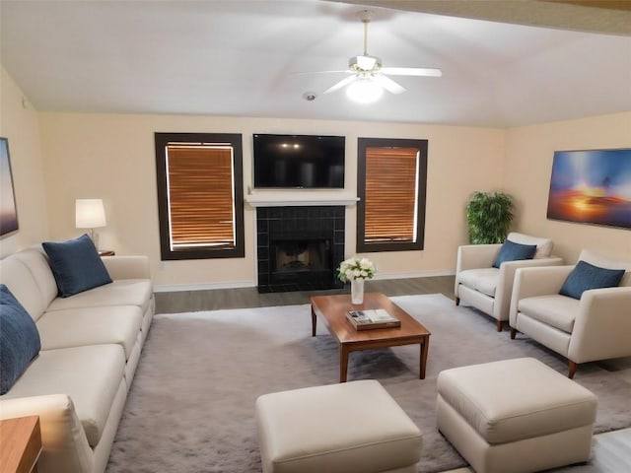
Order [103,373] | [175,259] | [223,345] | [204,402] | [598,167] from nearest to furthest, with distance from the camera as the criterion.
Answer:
[103,373]
[204,402]
[223,345]
[598,167]
[175,259]

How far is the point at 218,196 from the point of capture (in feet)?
17.2

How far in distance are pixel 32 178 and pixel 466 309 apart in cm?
513

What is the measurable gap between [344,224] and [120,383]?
3716 mm

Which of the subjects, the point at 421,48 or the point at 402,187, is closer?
the point at 421,48

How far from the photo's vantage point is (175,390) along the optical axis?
9.45ft

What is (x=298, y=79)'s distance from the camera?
4207mm

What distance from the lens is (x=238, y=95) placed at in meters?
4.50

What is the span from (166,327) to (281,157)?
2.58m

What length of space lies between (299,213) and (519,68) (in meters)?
3.02

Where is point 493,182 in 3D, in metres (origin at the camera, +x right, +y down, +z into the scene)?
(2.75, -0.83, 6.09)

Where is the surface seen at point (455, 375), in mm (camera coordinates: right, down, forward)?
(827, 821, 2314)

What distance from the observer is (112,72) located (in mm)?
3906

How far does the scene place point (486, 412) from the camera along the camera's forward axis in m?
1.99

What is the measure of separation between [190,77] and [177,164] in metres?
1.32

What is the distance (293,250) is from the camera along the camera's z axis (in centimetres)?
567

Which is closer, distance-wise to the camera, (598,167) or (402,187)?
(598,167)

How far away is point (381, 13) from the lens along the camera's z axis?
3.03 metres

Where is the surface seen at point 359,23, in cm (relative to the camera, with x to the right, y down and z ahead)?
(36, -175, 323)

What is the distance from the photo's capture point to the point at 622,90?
3738mm

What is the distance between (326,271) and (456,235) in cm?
216

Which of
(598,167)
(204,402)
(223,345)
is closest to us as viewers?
(204,402)

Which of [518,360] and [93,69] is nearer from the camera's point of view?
[518,360]
